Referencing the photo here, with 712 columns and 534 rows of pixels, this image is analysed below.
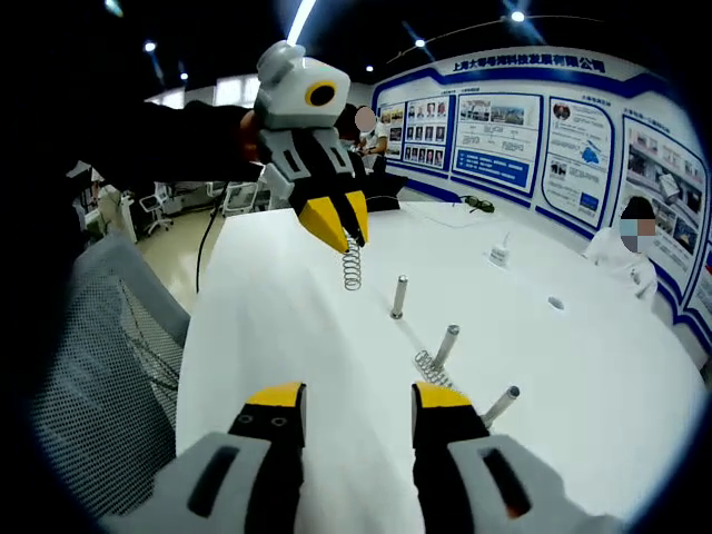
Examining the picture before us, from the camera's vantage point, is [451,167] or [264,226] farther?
[451,167]

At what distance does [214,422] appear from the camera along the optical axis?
0.148 meters

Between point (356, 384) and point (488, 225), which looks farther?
point (488, 225)

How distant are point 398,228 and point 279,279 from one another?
361 mm

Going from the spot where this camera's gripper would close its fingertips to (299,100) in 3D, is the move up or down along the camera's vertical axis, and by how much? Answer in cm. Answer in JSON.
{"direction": "up", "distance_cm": 20.3}

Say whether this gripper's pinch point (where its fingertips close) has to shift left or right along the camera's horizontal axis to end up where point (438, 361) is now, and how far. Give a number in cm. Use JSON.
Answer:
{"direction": "right", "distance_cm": 7.6}

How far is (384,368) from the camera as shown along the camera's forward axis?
0.228m

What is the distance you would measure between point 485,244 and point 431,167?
109.08 inches

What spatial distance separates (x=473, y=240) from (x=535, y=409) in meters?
0.488

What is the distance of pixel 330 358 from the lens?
0.770 ft

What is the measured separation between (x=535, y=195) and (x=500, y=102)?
1038 millimetres

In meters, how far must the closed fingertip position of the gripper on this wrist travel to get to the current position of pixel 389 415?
0.086

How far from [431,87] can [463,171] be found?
1.387 meters

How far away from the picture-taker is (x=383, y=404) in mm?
191

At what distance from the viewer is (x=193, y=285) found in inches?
65.40

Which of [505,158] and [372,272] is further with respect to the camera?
[505,158]

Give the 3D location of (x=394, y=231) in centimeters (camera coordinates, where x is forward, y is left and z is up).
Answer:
(57.8, -8.4, 10.8)

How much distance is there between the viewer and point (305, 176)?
0.176 metres

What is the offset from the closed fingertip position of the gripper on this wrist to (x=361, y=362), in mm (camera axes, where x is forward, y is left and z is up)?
(108, 4, -29)

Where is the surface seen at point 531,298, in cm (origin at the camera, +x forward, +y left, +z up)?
(35.1, -31.5, -4.4)

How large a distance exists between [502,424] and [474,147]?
9.058 ft

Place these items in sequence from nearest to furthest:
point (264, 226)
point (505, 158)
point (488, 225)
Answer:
point (264, 226) < point (488, 225) < point (505, 158)

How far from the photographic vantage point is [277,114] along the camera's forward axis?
0.498ft

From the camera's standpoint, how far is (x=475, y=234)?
625 mm

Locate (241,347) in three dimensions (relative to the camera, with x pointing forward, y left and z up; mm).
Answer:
(232, 134, -82)

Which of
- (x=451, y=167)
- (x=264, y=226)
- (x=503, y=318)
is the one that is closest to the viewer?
(x=503, y=318)

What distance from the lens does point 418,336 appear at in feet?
0.888
